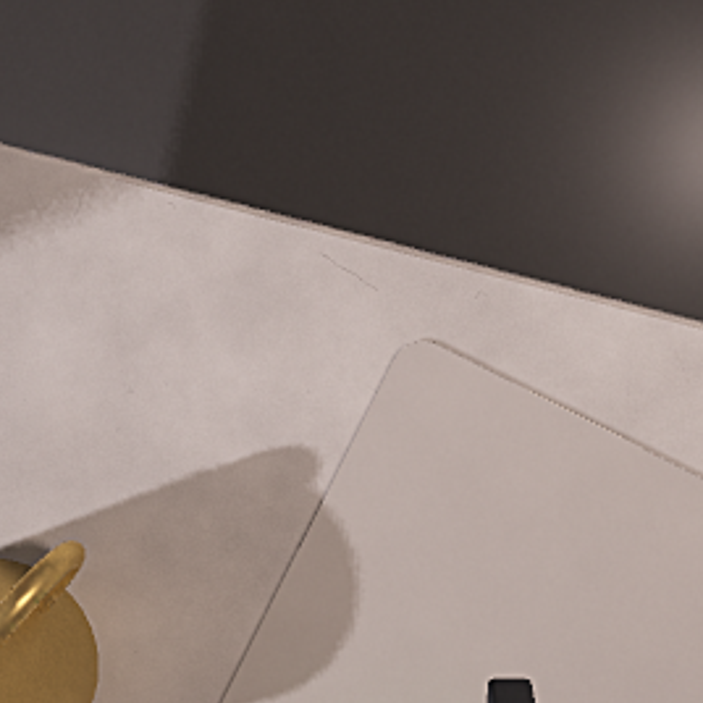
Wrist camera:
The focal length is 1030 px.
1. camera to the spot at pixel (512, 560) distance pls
It's roughly 39 cm from the lens.
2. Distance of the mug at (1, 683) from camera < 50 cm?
Yep.
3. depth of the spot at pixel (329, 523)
Around 40 cm.
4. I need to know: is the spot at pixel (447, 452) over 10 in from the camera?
Yep.
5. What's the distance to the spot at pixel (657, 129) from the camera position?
It's roughly 104 cm from the lens.
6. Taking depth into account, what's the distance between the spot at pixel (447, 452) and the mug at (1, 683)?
They're about 17 cm apart.
